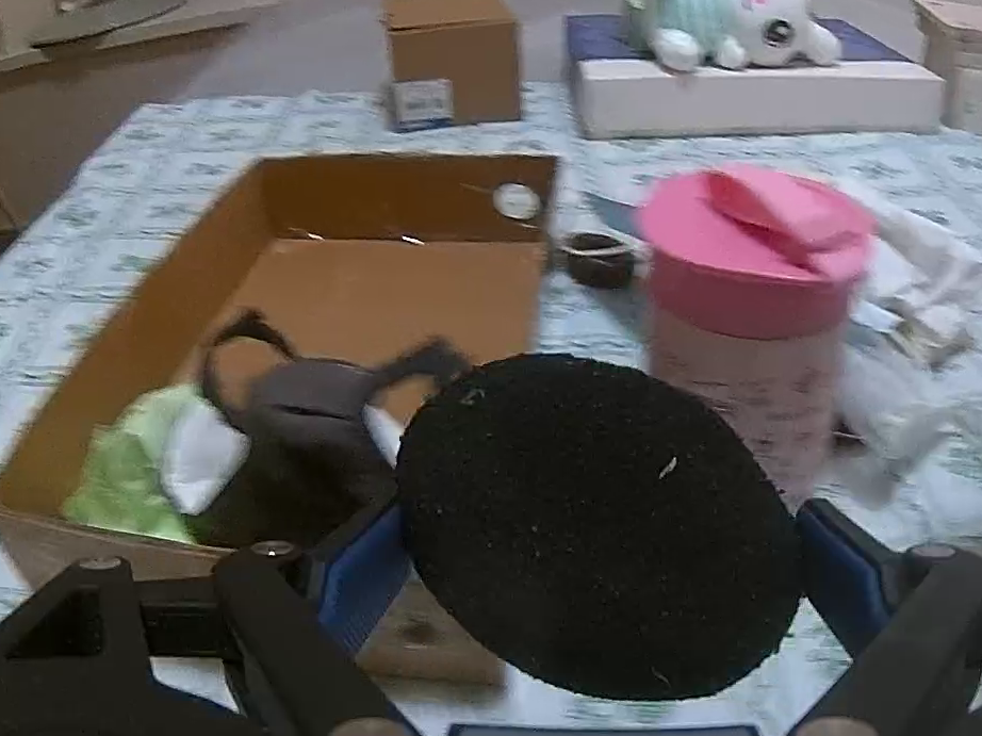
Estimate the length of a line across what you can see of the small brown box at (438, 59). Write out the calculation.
Physical size: about 12.0 cm
Endpoints: (390, 62), (518, 56)
Size in pixels = sqrt((518 - 390)^2 + (62 - 56)^2) = 128 px
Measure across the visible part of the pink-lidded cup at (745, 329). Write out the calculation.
Physical size: about 7.3 cm
Endpoints: (651, 309), (842, 350)
Size in pixels = sqrt((842 - 651)^2 + (350 - 309)^2) = 195 px
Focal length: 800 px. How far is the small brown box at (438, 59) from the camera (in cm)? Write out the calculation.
Depth = focal length * physical size / size in pixels = 800 * 12.0 / 128 = 75.0 cm
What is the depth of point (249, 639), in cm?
7.2
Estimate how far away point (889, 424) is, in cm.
33.6
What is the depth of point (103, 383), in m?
0.328
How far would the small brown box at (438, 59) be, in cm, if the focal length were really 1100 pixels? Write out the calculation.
Depth = focal length * physical size / size in pixels = 1100 * 12.0 / 128 = 103.1 cm
